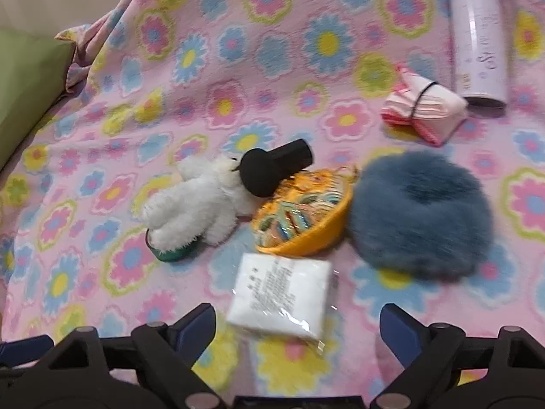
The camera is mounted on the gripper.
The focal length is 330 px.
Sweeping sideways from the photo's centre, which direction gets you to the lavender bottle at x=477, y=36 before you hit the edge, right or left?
Right.
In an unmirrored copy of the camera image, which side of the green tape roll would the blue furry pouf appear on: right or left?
Right.
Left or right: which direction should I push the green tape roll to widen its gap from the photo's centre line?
Left.
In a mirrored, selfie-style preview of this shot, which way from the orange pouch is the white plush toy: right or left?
Right.
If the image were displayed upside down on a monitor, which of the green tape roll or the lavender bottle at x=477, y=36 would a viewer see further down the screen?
The lavender bottle.
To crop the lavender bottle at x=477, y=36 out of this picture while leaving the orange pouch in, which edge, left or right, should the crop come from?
Right.
